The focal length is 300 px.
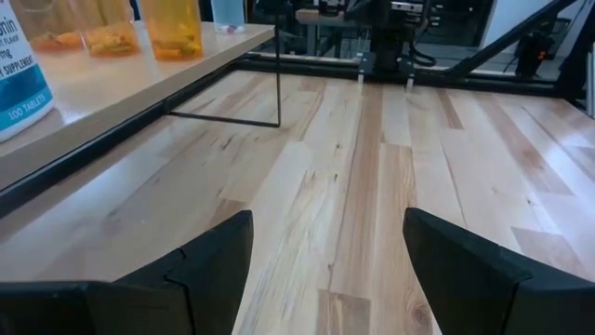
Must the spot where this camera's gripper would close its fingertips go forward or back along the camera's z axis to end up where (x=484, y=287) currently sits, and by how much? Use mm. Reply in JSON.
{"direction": "back", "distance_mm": 44}

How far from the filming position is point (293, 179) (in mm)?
361

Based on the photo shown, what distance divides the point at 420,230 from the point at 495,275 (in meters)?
0.031

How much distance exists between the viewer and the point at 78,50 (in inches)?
10.22

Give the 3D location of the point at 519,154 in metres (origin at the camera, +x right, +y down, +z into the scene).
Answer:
(0.308, -0.023, 0.419)

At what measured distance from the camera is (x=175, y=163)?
38.8 cm

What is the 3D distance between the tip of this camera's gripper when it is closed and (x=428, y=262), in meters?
0.036

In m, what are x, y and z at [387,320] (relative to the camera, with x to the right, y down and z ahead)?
(0.063, 0.108, 0.217)

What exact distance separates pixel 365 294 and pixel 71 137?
21.6 centimetres

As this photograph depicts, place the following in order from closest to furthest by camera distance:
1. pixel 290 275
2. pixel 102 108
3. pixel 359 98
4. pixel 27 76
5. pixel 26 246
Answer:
pixel 27 76 < pixel 102 108 < pixel 290 275 < pixel 26 246 < pixel 359 98

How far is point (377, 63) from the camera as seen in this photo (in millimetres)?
672

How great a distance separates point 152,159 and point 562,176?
0.527 meters

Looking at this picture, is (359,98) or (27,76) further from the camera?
(359,98)

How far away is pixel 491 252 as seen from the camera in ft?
0.230

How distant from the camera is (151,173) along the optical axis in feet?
1.202

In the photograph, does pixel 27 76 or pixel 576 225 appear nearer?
pixel 27 76

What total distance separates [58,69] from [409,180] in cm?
35.0

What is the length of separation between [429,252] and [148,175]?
0.356 meters

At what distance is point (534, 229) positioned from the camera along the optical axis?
0.296 metres

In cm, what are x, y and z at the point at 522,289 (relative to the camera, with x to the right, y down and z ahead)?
(4.1, 2.2, 5.5)

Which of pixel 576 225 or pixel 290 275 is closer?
pixel 290 275

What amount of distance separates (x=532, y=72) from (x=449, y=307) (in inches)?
30.92

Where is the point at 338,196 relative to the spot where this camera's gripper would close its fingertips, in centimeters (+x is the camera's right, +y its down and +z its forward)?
(3.2, 0.9, 22.5)

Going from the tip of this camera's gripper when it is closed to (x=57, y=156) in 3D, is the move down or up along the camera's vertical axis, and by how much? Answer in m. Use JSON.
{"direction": "up", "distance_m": 0.026}

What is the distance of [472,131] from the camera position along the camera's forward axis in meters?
0.478

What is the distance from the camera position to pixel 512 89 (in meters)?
0.637

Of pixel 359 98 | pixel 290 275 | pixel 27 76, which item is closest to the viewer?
pixel 27 76
